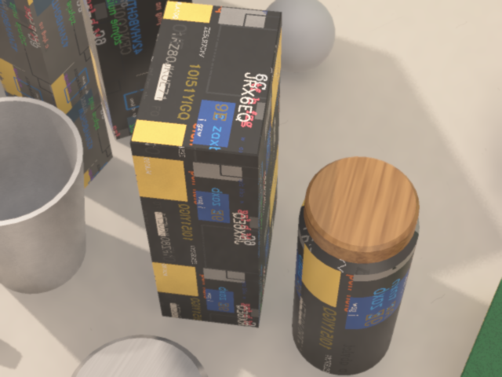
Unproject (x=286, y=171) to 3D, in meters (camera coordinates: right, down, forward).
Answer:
(0.025, -0.012, 0.661)

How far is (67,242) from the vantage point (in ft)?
1.881

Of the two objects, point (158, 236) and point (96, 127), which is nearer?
point (158, 236)

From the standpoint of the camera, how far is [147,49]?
615 mm

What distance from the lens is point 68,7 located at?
1.764 ft

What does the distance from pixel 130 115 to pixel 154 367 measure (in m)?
0.195

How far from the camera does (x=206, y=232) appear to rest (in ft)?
1.665

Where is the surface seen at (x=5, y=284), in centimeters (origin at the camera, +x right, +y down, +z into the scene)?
(-15.5, 6.1, 60.5)

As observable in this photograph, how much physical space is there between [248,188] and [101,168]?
0.720 ft

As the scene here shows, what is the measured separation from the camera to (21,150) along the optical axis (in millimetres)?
596

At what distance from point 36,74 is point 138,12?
0.075 metres

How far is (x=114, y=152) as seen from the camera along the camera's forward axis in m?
0.671

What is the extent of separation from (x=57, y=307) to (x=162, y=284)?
83mm

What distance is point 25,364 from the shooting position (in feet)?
1.909

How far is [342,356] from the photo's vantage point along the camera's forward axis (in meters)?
0.548

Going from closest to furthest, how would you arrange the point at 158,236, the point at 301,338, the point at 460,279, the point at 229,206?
the point at 229,206 < the point at 158,236 < the point at 301,338 < the point at 460,279

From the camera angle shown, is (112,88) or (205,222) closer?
(205,222)
